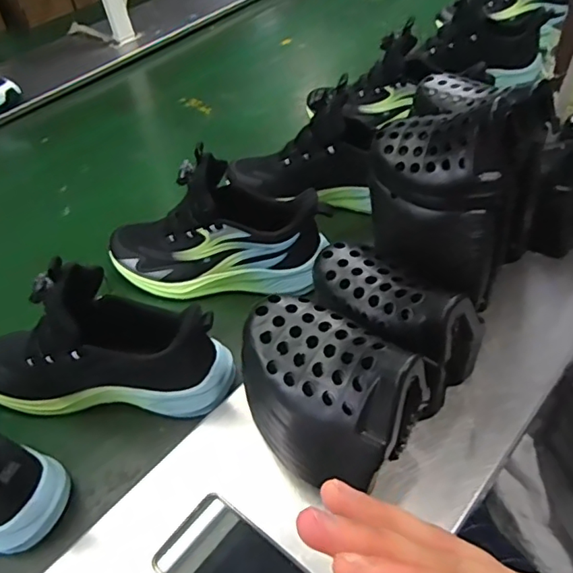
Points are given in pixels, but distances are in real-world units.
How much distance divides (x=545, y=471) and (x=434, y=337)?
62.4 centimetres

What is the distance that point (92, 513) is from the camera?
1.574 ft

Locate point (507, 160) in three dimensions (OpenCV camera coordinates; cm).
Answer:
(18.2, -10.3, 42.4)

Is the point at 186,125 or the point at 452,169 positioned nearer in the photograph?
the point at 452,169

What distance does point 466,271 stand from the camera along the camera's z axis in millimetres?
480

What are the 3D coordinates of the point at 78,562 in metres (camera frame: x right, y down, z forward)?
(-0.192, 0.255, 0.475)

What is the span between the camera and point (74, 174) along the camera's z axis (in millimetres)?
861

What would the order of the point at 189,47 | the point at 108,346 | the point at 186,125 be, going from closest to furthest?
the point at 108,346, the point at 186,125, the point at 189,47

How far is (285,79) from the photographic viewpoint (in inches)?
39.49

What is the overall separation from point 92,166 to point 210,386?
1.736ft

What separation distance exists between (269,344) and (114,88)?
2.942 feet

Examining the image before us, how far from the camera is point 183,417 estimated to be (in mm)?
525

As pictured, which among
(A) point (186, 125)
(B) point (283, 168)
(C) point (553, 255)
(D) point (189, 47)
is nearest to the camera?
(C) point (553, 255)

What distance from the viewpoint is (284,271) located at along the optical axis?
599 millimetres

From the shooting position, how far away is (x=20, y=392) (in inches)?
21.15

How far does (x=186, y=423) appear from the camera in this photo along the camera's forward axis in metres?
0.530

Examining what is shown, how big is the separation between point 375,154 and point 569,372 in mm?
544

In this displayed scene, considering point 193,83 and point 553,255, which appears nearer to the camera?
point 553,255

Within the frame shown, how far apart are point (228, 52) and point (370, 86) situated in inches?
17.54

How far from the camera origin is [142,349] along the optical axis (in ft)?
1.594

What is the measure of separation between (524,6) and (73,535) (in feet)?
3.582

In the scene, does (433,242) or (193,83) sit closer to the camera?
(433,242)

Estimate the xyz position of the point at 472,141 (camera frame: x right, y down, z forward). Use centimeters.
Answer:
(14.8, -11.5, 41.0)
